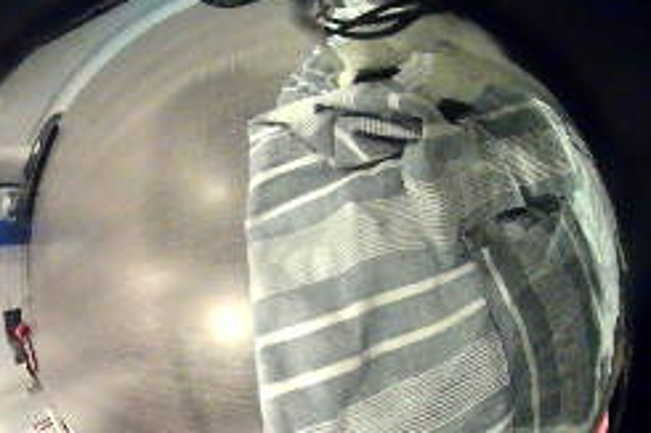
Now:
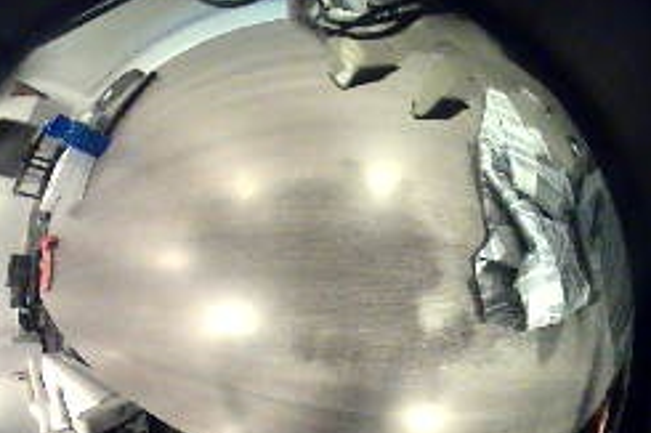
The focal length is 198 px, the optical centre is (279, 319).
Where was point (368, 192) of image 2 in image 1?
[226, 350]
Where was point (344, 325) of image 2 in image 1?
out of view
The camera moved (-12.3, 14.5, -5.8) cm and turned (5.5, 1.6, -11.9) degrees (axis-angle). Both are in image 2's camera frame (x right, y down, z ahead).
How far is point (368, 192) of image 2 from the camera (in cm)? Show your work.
Match in image 1: (226, 350)
Lens distortion: too large to triangulate
Depth by eye ≈ 16.4 cm
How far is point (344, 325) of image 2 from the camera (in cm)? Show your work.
Match in image 1: out of view, so can't triangulate
Depth by eye ≈ 17.7 cm
